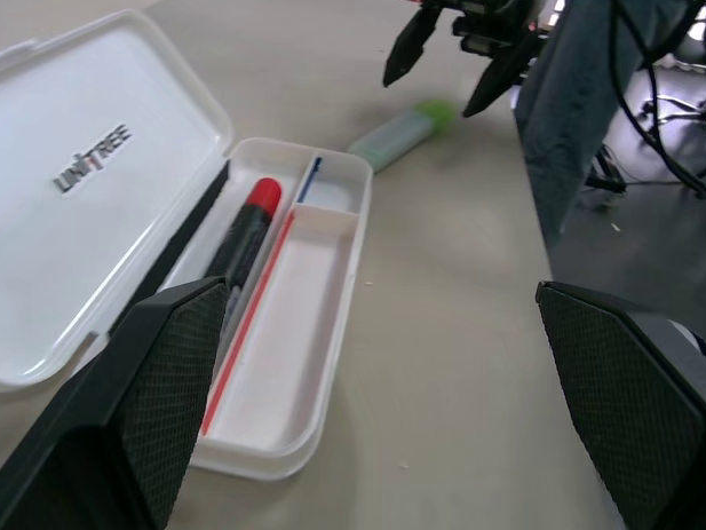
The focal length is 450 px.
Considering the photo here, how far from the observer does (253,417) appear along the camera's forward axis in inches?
6.12

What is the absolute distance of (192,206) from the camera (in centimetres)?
22.2

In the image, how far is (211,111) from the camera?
0.259m

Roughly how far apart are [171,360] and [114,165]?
15.1 cm

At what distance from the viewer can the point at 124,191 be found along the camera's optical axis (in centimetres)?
19.2

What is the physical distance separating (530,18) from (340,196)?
0.617ft

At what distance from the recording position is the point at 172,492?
7.1 cm

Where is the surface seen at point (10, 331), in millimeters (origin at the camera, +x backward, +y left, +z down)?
(-142, 109, 21)

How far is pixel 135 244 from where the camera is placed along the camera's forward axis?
0.622ft

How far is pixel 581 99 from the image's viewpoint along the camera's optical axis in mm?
858

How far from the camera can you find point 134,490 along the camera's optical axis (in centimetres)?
6.1

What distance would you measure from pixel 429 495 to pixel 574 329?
90 mm

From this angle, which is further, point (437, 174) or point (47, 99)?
point (437, 174)

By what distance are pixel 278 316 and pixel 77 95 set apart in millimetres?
122

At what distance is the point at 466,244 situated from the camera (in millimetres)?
251

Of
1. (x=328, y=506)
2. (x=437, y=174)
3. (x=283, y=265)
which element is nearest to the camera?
(x=328, y=506)

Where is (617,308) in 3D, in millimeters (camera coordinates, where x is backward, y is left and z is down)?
(-76, -45, 7)

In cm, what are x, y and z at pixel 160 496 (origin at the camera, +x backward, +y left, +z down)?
(-6.7, 2.9, 3.5)

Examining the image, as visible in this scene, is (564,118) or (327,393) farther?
(564,118)

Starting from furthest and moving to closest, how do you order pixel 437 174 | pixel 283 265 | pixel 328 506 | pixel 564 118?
pixel 564 118 → pixel 437 174 → pixel 283 265 → pixel 328 506

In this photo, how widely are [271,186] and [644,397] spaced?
20.5 centimetres

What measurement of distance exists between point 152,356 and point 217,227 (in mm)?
166
